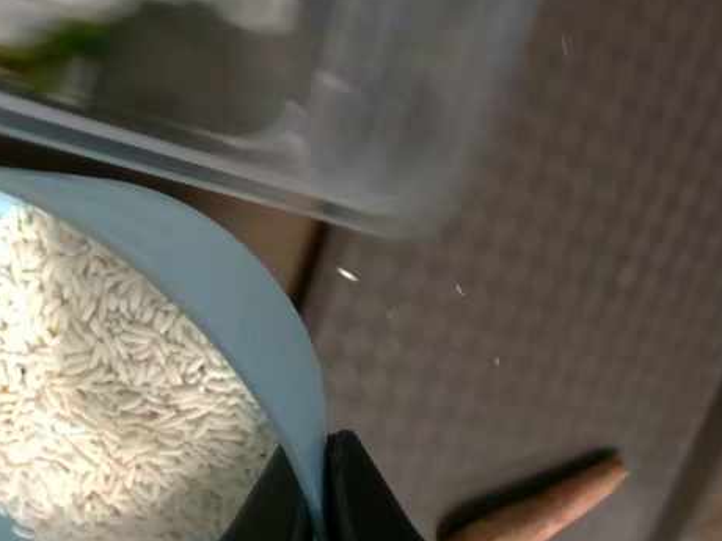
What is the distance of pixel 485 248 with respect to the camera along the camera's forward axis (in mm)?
252

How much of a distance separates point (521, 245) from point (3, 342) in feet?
0.727

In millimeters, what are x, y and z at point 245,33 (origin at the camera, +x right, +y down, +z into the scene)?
(-44, -89, 188)

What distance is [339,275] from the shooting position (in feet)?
0.742

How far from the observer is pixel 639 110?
26.7cm

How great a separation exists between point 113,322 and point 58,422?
1.11 inches

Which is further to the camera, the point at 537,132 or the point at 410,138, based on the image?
the point at 537,132

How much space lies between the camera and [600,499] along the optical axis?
0.302 meters

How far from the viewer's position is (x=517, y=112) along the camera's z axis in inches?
9.50

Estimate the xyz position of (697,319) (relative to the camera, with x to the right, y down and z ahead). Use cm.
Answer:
(19.8, 2.9, 31.9)

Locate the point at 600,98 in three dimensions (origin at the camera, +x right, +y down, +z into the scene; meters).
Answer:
(0.115, -0.083, 0.257)

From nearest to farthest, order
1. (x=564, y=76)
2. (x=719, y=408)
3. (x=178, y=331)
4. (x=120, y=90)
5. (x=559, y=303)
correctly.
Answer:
1. (x=178, y=331)
2. (x=120, y=90)
3. (x=564, y=76)
4. (x=559, y=303)
5. (x=719, y=408)

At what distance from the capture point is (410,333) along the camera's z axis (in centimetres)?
24.6

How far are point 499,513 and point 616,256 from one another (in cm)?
15.3

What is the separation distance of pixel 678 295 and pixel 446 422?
0.158 m

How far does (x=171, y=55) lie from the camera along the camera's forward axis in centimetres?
18.1

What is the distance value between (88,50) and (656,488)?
397mm

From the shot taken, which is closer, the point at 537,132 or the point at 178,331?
the point at 178,331

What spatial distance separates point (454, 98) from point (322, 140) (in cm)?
6.3

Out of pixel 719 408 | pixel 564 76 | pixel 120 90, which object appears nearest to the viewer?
pixel 120 90

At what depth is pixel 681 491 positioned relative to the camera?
345mm

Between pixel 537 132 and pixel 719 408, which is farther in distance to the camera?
pixel 719 408

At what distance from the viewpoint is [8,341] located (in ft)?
0.349
